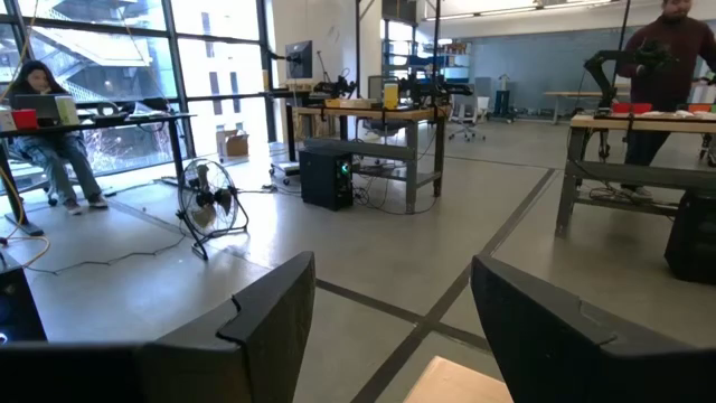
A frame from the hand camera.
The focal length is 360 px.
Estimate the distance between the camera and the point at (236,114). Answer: roughly 4.11 m
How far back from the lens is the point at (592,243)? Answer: roughly 1.77 m
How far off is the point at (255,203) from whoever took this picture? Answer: roughly 2.51 m
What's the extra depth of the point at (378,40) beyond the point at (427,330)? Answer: roughly 2.57 m
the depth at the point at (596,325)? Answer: roughly 0.06 m
